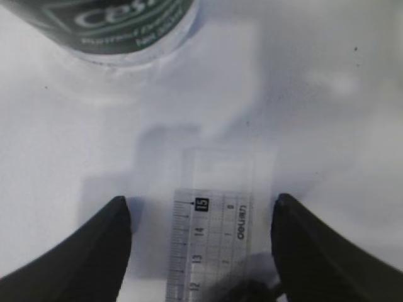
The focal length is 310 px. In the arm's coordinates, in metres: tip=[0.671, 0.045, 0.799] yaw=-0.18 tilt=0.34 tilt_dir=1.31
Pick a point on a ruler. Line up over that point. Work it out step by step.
Ruler: pixel (211, 239)
Spot straight below the gripper: (199, 199)
Error right in the image ≈ 0.005 m
Error up in the image ≈ -0.016 m
Image right, in the arm's axes = (cos(yaw), sin(yaw)) = (cos(-0.18), sin(-0.18)) = (0.984, -0.179)
Image up, in the arm's axes = (-sin(yaw), cos(yaw)) = (0.179, 0.984)
Move = error right * image right + error up * image up = 0.005 * (0.984, -0.179) + (-0.016) * (0.179, 0.984) = (0.002, -0.017) m
Target = tip + move = (0.671, 0.045) + (0.002, -0.017) = (0.673, 0.028) m
Distance to move = sqrt(0.002^2 + (-0.017)^2) = 0.017 m
Lined up before moving (within 0.02 m)? 0.017 < 0.02, so yes
